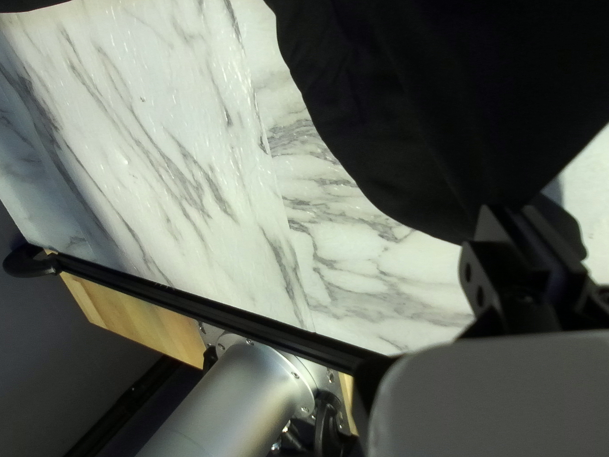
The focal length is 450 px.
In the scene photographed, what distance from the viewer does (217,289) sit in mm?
456

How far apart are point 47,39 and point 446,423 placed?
0.416m

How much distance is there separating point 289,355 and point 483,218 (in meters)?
0.346

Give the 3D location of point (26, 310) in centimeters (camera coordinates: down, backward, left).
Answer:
(12.0, -68.9, 40.6)

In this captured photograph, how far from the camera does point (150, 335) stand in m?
0.636

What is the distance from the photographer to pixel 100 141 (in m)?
0.416

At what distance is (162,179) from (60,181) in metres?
0.168

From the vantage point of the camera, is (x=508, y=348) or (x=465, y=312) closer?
(x=508, y=348)

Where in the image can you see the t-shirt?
(492,93)

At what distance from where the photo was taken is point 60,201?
0.525 metres

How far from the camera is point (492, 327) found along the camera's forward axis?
109mm

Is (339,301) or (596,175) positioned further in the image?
(339,301)

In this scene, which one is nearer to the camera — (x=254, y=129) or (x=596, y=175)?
(x=596, y=175)

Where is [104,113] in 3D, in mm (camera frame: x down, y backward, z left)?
(-94, -388, 163)

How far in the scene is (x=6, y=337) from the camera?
2.216 feet

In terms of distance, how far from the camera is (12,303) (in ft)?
2.202

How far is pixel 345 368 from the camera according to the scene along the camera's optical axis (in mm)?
392

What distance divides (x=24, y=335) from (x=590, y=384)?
0.784 metres
